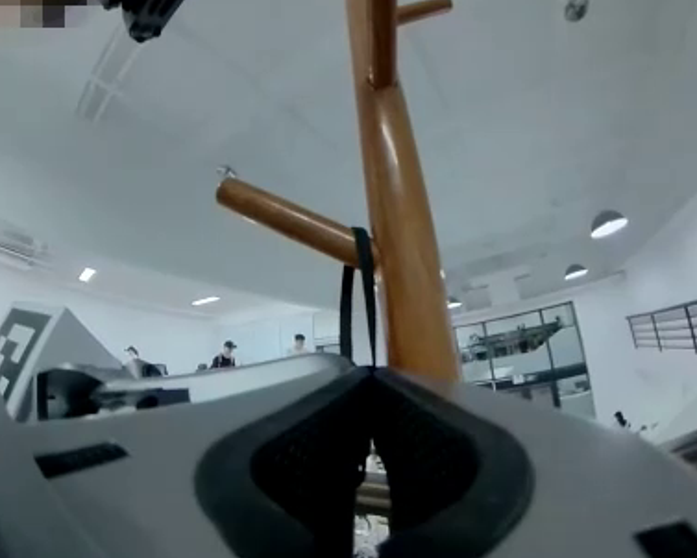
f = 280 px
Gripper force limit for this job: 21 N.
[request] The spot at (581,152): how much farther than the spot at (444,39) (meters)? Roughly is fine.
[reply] about 1.0m
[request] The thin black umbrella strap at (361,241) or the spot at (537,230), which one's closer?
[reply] the thin black umbrella strap at (361,241)
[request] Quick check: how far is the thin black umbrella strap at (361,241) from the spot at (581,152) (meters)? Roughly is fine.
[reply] about 4.4m
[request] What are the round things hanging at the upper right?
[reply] They are hanging dome-shaped ceiling lamps.
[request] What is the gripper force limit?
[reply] The gripper force limit is 21 N.
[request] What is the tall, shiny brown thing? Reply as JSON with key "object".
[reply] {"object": "wooden stand with pegs"}
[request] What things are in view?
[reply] A wooden stand with pegs, a black strap, a grey and black object, ceiling lights, a window and a few people are in view.
